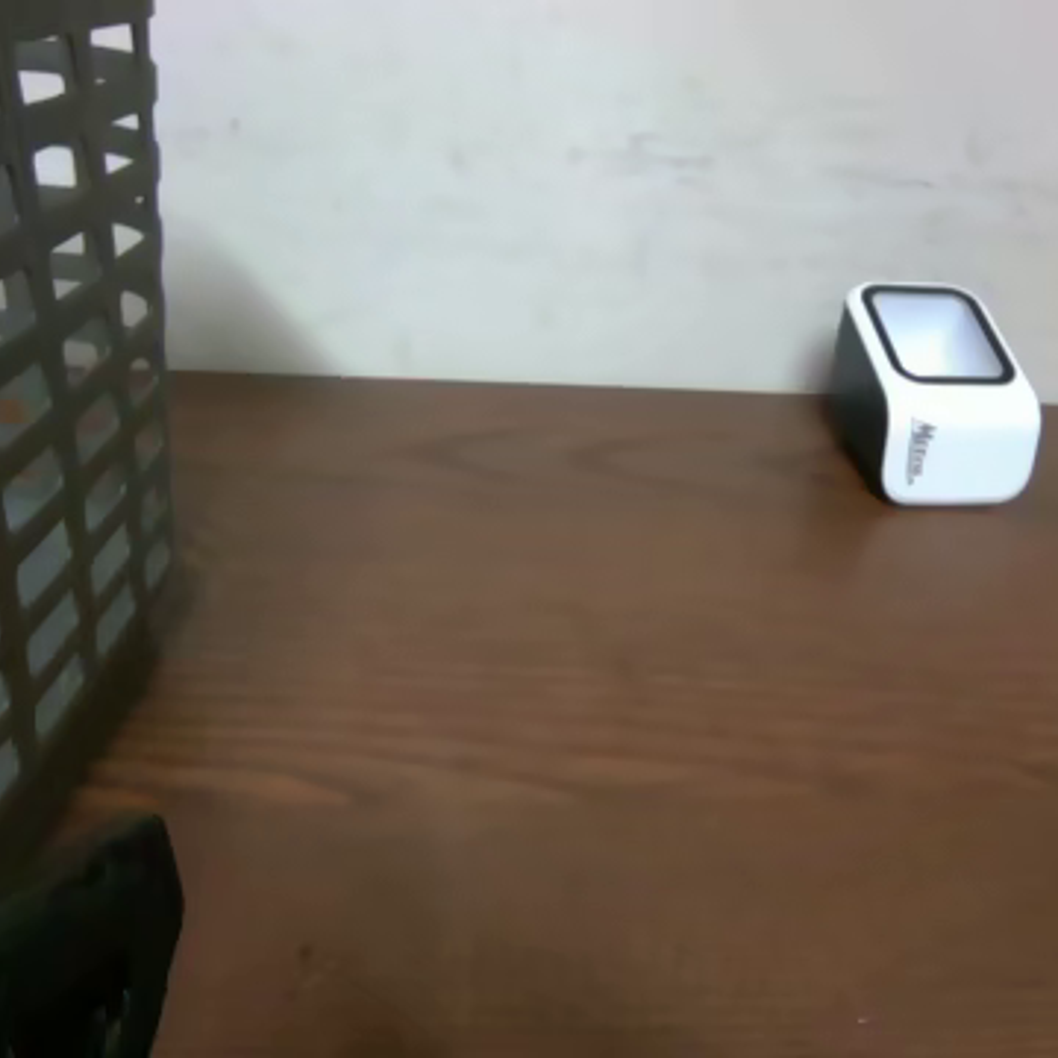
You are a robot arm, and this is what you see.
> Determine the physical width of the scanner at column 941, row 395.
About 11.9 centimeters across.
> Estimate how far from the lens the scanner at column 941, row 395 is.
It's about 49.3 centimeters away.
